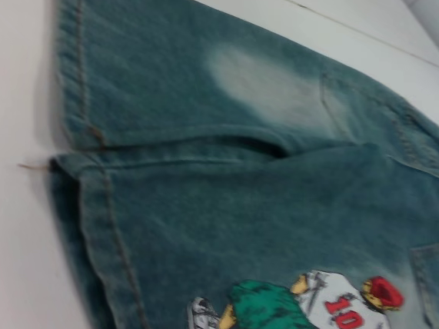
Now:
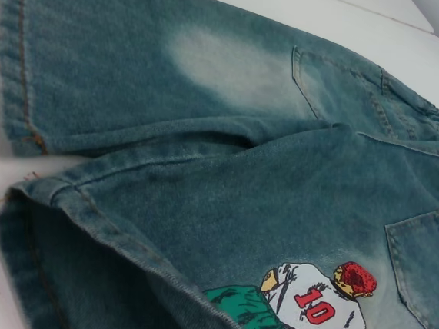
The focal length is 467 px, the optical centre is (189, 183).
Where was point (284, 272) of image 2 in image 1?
[315, 279]
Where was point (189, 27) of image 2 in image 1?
[226, 47]
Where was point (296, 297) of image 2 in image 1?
[326, 303]
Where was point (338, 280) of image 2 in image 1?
[367, 292]
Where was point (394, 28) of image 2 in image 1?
[415, 65]
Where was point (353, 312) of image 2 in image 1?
[381, 324]
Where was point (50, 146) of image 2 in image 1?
[107, 140]
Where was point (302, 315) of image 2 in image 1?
[332, 321]
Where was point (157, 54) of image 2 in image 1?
[197, 69]
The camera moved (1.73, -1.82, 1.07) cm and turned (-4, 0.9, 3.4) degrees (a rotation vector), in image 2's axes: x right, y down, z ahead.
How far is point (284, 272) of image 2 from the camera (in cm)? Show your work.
Same point in image 1: (315, 279)
Lens distortion: small
Without the rotation = (315, 279) rotated by (4, -0.9, -3.4) degrees = (310, 238)
Disparity in y = 238 - 272 = -34 px
Pixels from centre = 238 - 183 = 55 px
Depth = (focal length * move down - pixels from centre * move ahead) / disparity = (467 * (-1.82) - 55 * 1.07) / (-34) = (-849.94 - 58.85) / (-34) = -908.79 / (-34) = 26.7 cm
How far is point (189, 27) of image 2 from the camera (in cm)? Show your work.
Same point in image 1: (226, 47)
Lens distortion: small
Without the rotation = (226, 47) rotated by (4, -0.9, -3.4) degrees = (210, 9)
Disparity in x = 210 - 189 = 21 px
Pixels from centre = 210 - 189 = 21 px
Depth = (focal length * move right - pixels from centre * move ahead) / disparity = (467 * 1.73 - 21 * 1.07) / 21 = (807.91 - 22.47) / 21 = 785.44 / 21 = 37.4 cm
